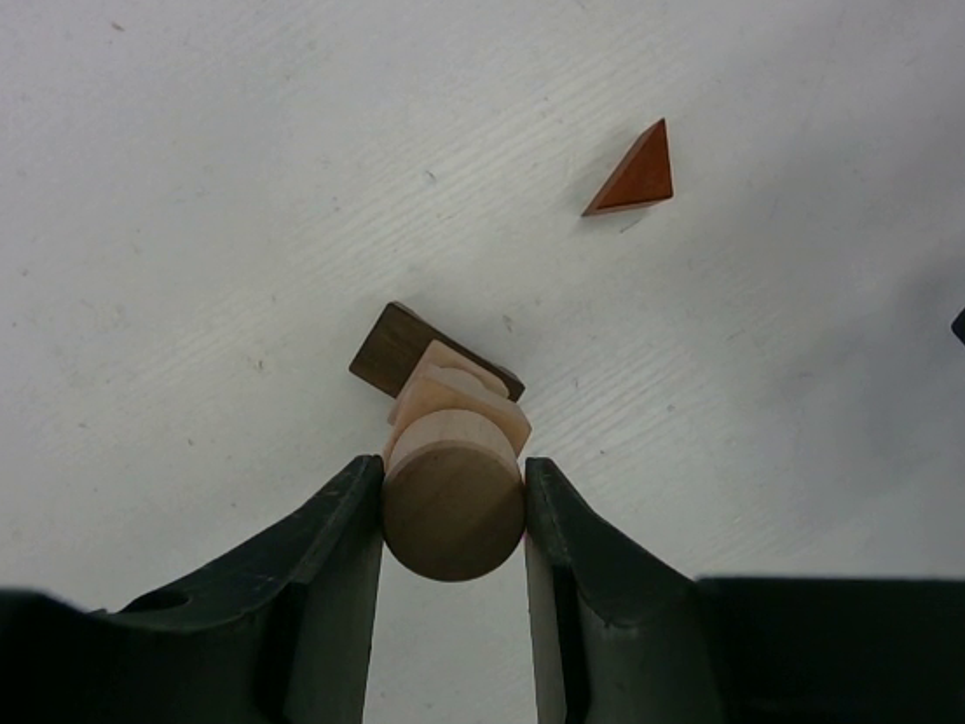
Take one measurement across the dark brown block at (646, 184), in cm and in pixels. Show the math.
Real span: about 2.1 cm
Opposite edges: (620, 165), (665, 198)
Span in pixels = sqrt((665 - 620)^2 + (198 - 165)^2) = 56 px
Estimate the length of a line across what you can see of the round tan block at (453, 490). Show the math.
Real span: about 3.6 cm
Opposite edges: (453, 410), (453, 580)
Span in pixels = 580 - 410 = 170 px
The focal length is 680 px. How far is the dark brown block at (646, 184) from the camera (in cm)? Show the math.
Depth = focal length * real span / span in pixels = 680 * 2.1 / 56 = 25.5 cm
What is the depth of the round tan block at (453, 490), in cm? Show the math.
Depth = focal length * real span / span in pixels = 680 * 3.6 / 170 = 14.4 cm
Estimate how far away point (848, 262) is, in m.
0.297
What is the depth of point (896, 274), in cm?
29.9
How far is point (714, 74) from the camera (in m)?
0.281
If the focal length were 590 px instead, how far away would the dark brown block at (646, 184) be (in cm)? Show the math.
Depth = focal length * real span / span in pixels = 590 * 2.1 / 56 = 22.1 cm
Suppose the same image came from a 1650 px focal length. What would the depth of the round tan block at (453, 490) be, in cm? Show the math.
Depth = focal length * real span / span in pixels = 1650 * 3.6 / 170 = 34.9 cm
